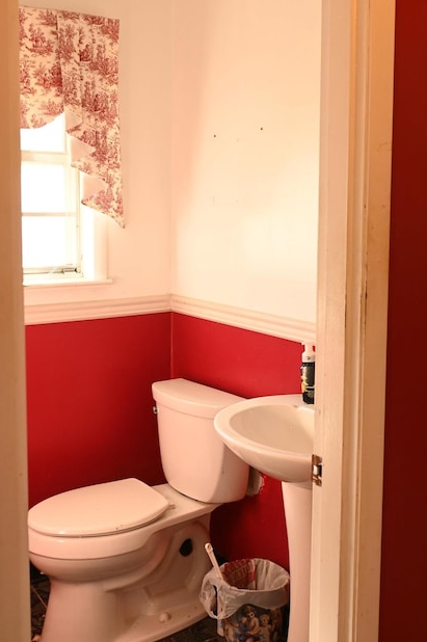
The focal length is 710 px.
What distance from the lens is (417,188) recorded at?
4.19 ft

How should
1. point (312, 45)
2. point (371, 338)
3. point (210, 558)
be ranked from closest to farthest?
1. point (371, 338)
2. point (312, 45)
3. point (210, 558)

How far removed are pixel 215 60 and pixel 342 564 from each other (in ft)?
6.12

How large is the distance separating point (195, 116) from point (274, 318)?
2.83 ft

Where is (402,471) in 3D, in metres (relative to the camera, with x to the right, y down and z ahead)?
(0.35, 0.28, 1.35)

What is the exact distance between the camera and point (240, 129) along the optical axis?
8.04 ft

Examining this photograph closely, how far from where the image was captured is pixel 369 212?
1202 mm

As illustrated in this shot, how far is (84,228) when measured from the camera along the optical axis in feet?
8.95

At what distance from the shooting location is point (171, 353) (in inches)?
116

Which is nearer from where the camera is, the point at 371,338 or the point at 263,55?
the point at 371,338

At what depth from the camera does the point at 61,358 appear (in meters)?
2.67

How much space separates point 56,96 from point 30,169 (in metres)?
0.31

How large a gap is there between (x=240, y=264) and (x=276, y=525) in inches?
35.5

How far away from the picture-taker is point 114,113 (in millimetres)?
2588

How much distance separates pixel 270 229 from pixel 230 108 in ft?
1.58

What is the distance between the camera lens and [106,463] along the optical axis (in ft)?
9.32

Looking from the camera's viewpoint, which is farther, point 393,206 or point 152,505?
point 152,505

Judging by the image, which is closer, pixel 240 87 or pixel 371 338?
pixel 371 338

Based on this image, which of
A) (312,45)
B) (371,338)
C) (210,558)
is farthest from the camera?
(210,558)

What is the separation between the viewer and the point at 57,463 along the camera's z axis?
2711mm

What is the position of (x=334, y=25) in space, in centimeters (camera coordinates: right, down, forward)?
(21, -51, 120)

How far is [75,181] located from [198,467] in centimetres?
117

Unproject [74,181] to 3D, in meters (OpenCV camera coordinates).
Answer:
(-0.54, -0.54, 2.69)
